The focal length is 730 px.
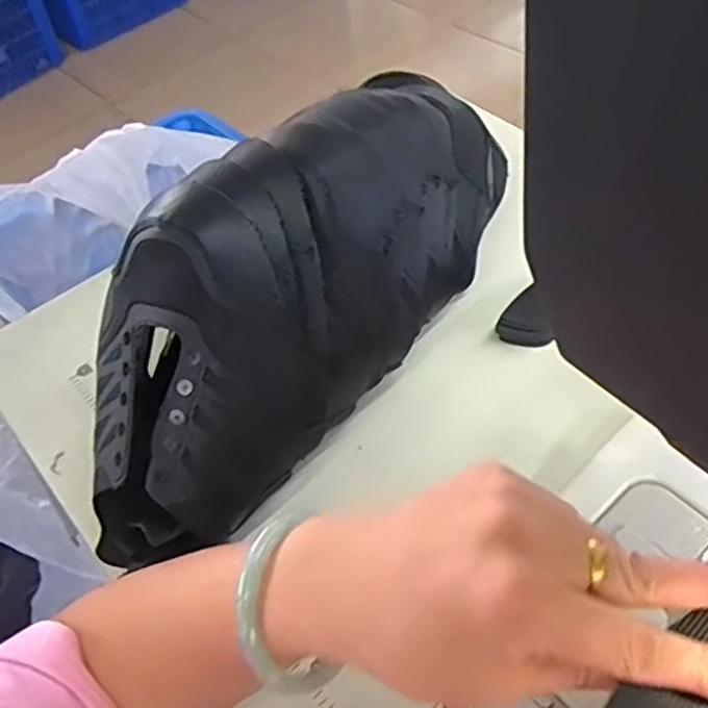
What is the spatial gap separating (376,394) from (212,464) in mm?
156

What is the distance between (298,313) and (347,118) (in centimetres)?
14.9

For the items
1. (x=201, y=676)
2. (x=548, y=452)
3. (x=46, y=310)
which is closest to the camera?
(x=201, y=676)

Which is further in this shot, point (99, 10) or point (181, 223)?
point (99, 10)

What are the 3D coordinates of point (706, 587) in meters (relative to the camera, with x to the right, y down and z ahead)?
(0.113, 0.075, 0.233)

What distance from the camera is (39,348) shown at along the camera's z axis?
0.604 meters

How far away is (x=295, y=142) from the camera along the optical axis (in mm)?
440

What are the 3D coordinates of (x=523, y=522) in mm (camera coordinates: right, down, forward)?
(54, 53, 231)

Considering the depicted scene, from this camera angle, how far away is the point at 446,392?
0.536 meters

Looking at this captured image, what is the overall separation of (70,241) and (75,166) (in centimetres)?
12.7

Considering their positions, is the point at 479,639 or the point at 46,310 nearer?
the point at 479,639

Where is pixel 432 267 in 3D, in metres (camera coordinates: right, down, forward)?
(0.053, -0.059, 0.493)

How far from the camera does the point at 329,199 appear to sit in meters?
0.424

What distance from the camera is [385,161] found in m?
0.468

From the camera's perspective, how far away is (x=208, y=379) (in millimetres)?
403

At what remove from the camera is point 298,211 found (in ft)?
1.384

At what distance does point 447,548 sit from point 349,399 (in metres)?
0.233

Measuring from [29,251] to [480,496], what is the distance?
92.4cm

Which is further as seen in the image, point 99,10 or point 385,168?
point 99,10

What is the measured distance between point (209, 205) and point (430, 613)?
26.4 cm

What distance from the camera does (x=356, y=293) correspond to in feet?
1.442

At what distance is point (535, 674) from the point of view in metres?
0.232

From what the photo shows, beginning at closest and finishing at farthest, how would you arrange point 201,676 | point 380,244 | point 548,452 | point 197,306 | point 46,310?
point 201,676, point 197,306, point 380,244, point 548,452, point 46,310
